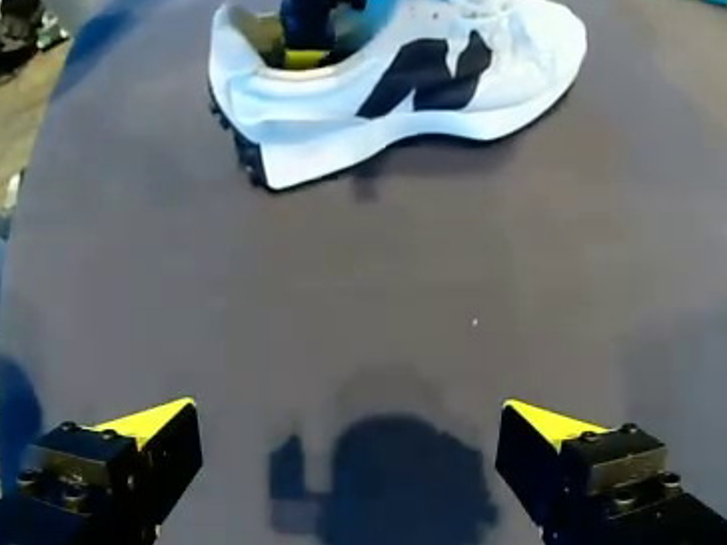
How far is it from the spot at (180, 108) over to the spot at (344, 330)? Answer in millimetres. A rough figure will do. around 242 millimetres
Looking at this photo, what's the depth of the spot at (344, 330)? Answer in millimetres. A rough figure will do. around 259 millimetres
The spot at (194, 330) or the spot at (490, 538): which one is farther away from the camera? the spot at (194, 330)
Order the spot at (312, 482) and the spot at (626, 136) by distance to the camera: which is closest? the spot at (312, 482)
